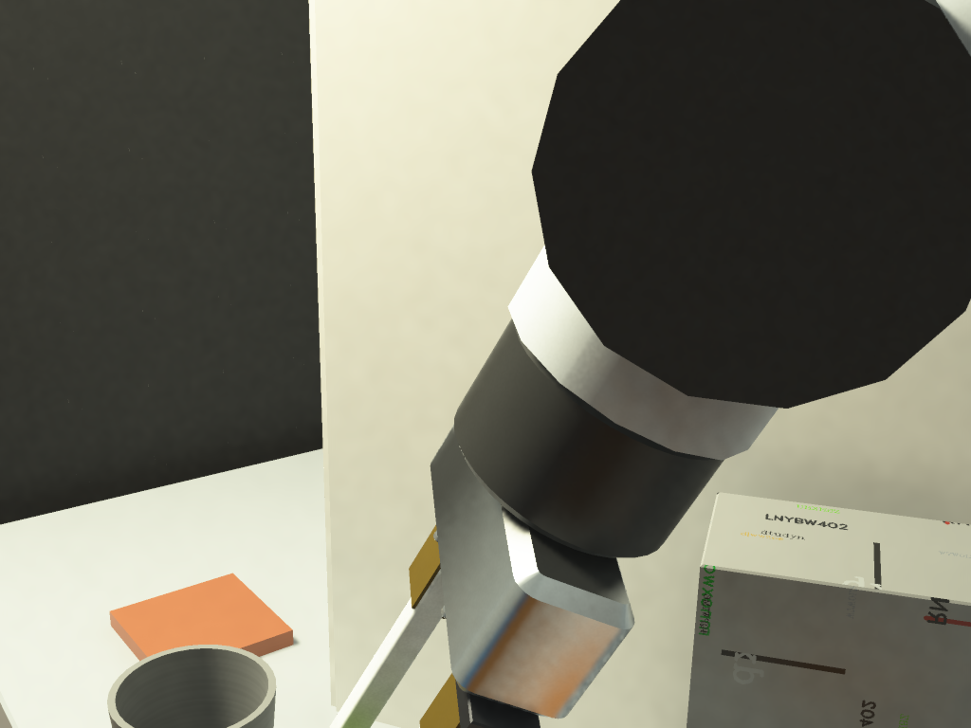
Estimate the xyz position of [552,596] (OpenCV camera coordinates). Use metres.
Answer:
(0.017, 0.058, 0.316)

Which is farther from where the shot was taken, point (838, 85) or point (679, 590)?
point (679, 590)

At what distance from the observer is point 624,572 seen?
22.67 inches

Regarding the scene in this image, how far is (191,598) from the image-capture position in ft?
2.46

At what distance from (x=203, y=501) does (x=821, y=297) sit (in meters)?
0.68

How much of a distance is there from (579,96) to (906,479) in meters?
0.30

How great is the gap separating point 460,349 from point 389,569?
4.91 inches

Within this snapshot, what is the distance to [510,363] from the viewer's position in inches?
13.01

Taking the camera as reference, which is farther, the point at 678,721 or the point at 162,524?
the point at 162,524

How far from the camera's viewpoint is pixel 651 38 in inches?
10.35

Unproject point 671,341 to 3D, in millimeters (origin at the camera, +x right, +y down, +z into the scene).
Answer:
(41, -5, 284)

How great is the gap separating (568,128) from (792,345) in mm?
67

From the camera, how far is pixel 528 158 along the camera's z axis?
0.53 metres

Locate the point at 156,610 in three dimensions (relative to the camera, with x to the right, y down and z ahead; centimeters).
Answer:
(-18.9, 14.2, 73.5)

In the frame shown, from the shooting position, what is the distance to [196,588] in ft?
2.49

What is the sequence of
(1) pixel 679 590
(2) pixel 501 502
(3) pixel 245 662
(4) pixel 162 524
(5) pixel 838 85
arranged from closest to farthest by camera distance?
(5) pixel 838 85
(2) pixel 501 502
(3) pixel 245 662
(1) pixel 679 590
(4) pixel 162 524

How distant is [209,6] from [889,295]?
68.0 cm

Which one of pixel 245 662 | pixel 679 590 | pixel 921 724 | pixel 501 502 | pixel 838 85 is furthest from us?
pixel 679 590

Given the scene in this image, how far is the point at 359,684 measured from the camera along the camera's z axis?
17.07 inches

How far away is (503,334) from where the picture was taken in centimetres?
34.3

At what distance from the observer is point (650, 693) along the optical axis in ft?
1.94

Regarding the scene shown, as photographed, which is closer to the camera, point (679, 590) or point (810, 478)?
point (810, 478)
